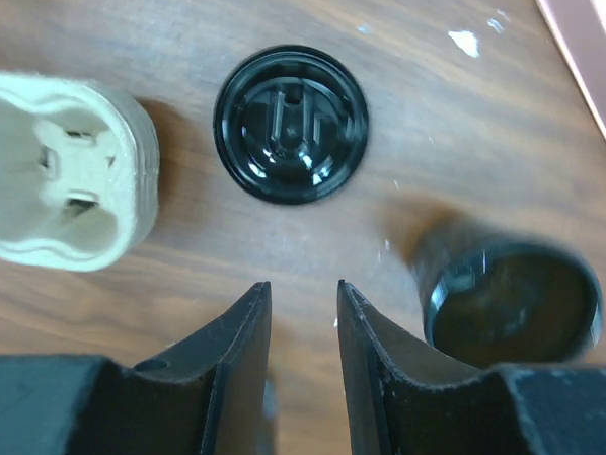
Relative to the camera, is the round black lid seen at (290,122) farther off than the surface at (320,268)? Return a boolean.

false

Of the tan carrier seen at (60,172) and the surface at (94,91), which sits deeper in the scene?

the tan carrier seen at (60,172)

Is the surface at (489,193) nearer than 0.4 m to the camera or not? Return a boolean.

true

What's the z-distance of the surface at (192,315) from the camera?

~317 mm

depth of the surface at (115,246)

~224 mm

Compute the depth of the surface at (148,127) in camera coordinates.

~231 mm

